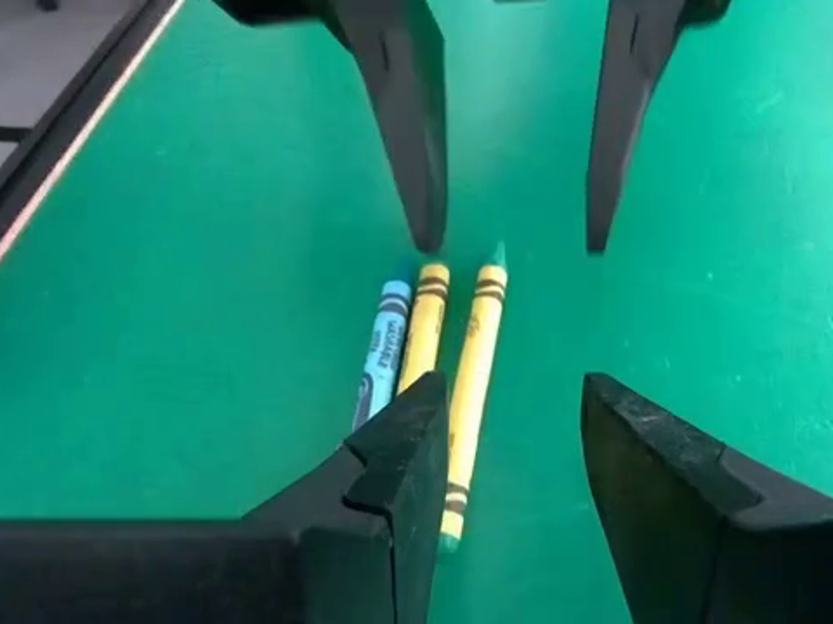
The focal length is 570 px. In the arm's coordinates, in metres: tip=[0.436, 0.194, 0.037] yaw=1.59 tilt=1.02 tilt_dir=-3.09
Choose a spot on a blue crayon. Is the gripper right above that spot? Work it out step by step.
Blue crayon: at (391, 323)
Going straight down, the gripper lands at: (525, 477)
Offset right in the picture ~ -0.035 m
Offset up in the picture ~ 0.040 m
Picture right, in the arm's axes = (cos(yaw), sin(yaw)) = (cos(1.59), sin(1.59)) = (-0.019, 1.000)
Picture up, in the arm's axes = (-sin(yaw), cos(yaw)) = (-1.000, -0.019)
Move = offset right * picture right + offset up * picture up = -0.035 * (-0.019, 1.000) + 0.040 * (-1.000, -0.019) = (-0.039, -0.036) m
Target = tip + move = (0.436, 0.194) + (-0.039, -0.036) = (0.397, 0.158) m
Length of the move = sqrt((-0.039)**2 + (-0.036)**2) = 0.053 m
Lined up (within 0.02 m)? 0.053 >= 0.02, so no
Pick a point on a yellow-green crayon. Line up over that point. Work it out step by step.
Yellow-green crayon: at (479, 347)
Going straight down, the gripper lands at: (525, 477)
Offset right in the picture ~ -0.011 m
Offset up in the picture ~ 0.033 m
Picture right, in the arm's axes = (cos(yaw), sin(yaw)) = (cos(1.59), sin(1.59)) = (-0.019, 1.000)
Picture up, in the arm's axes = (-sin(yaw), cos(yaw)) = (-1.000, -0.019)
Move = offset right * picture right + offset up * picture up = -0.011 * (-0.019, 1.000) + 0.033 * (-1.000, -0.019) = (-0.033, -0.012) m
Target = tip + move = (0.436, 0.194) + (-0.033, -0.012) = (0.403, 0.182) m
Length of the move = sqrt((-0.033)**2 + (-0.012)**2) = 0.035 m
Lined up already (within 0.02 m)? 0.035 >= 0.02, so no
